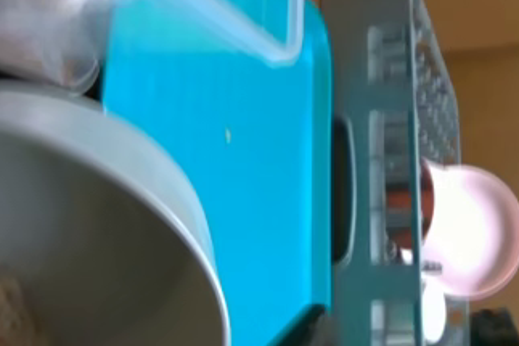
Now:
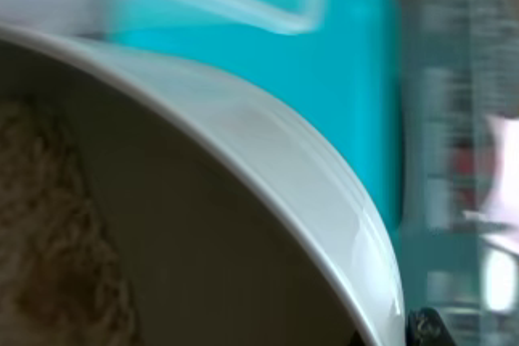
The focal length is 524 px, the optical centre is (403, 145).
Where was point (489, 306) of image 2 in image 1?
[424, 338]
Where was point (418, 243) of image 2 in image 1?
[359, 274]
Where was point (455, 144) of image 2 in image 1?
[390, 183]
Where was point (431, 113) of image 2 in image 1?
[373, 153]
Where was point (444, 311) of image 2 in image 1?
[383, 341]
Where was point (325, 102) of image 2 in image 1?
[276, 135]
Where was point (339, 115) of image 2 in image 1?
[288, 149]
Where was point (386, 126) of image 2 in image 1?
[329, 164]
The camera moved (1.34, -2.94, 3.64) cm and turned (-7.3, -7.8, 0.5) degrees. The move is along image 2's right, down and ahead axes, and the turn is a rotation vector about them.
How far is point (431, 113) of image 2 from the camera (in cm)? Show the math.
Match in image 1: (373, 153)
Lens distortion: small
Without the rotation = (373, 153) rotated by (7.3, 7.8, -0.5) degrees = (444, 86)
Parallax in y = 86 - 113 = -27 px
Pixels from centre = 86 - 145 = -59 px
Depth = (focal length * move down - pixels from centre * move ahead) / parallax = (524 * (-2.94) - (-59) * 3.64) / (-27) = (-1540.56 - (-214.76)) / (-27) = -1325.8 / (-27) = 49.1 cm
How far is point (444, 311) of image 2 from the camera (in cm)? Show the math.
Match in image 1: (383, 341)
Lens distortion: small
Without the rotation = (383, 341) rotated by (7.3, 7.8, -0.5) degrees = (455, 268)
Parallax in y = 268 - 311 = -43 px
Pixels from centre = 268 - 145 = 123 px
Depth = (focal length * move down - pixels from centre * move ahead) / parallax = (524 * (-2.94) - 123 * 3.64) / (-43) = (-1540.56 - 447.72) / (-43) = -1988.28 / (-43) = 46.2 cm
